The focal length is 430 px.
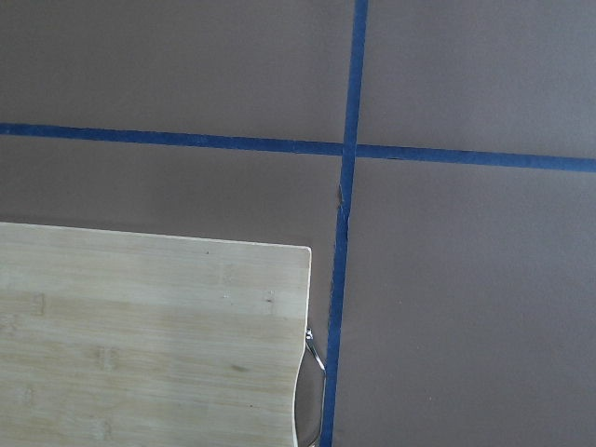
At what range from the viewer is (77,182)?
36.1cm

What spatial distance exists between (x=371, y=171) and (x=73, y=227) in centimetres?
24.7

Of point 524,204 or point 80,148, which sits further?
point 80,148

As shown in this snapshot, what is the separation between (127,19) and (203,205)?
0.17 metres

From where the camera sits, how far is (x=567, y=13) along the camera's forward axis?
1.089 feet

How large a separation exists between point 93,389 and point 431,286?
28.5 cm

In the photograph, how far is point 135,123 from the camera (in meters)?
0.36

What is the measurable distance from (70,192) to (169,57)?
14.0 cm

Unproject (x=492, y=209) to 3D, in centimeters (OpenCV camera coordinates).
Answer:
(15.1, -1.0, 33.8)

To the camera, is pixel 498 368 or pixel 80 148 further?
pixel 80 148

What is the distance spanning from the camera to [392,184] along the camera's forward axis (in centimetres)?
34.3

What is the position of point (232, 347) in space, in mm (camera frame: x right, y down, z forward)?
(-53, 99, 341)

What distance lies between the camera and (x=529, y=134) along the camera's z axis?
0.34m

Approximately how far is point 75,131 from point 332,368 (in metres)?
0.29

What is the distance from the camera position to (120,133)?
35.8 cm

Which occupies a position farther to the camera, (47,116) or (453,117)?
(47,116)

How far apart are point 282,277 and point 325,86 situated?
0.513 feet

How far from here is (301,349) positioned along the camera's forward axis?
0.34m

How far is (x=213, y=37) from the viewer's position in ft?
1.16

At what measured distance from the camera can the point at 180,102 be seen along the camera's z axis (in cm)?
35.5

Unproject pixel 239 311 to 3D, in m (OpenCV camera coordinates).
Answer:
(-0.047, 0.071, 0.340)
